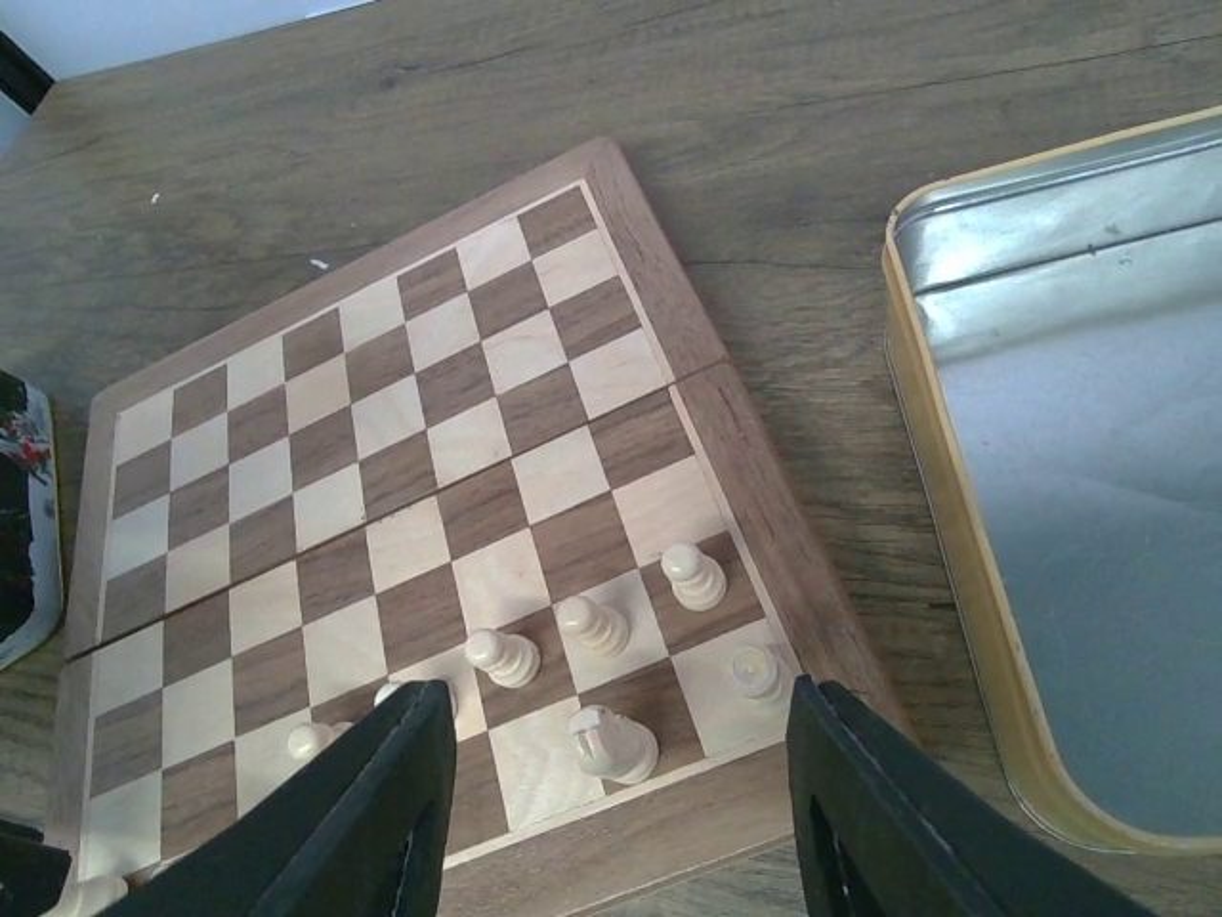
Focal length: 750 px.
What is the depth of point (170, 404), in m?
0.348
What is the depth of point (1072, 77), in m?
0.298
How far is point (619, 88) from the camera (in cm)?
38.7
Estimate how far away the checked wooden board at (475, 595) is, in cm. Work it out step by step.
Real size ≈ 28.5 cm
Edges: (53, 807), (770, 448)
Size in the image = √((770 − 53)² + (807 − 448)²) = 802 px
Depth = focal length × real size ÷ size in the image = 750 × 28.5 ÷ 802 = 26.7 cm
